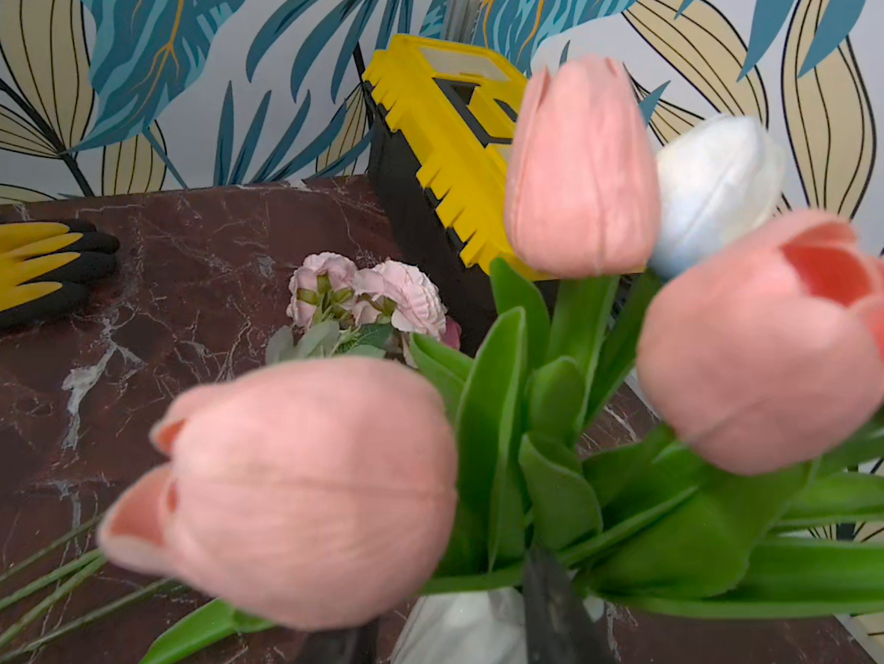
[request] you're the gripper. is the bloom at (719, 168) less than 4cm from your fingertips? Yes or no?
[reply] no
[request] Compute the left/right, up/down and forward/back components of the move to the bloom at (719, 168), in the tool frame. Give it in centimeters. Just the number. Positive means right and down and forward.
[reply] (+5.3, -6.2, +3.9)
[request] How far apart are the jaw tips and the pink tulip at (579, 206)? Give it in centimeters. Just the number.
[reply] 7.0
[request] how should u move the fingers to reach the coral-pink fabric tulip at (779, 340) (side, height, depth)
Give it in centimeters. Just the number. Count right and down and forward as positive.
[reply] (+4.1, -5.4, -0.8)
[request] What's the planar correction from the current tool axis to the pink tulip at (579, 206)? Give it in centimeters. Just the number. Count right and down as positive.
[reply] (+2.5, -5.6)
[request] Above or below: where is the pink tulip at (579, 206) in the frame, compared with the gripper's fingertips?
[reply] above
